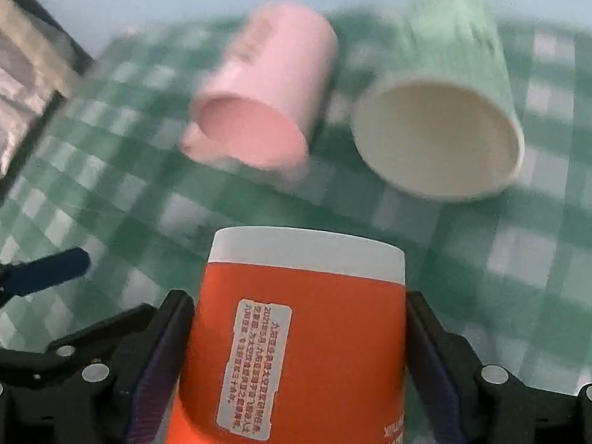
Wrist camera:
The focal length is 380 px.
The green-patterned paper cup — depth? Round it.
20 cm

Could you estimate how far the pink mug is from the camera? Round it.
20 cm

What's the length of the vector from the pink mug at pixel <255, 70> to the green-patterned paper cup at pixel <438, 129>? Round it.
10 cm

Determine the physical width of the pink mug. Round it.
7 cm

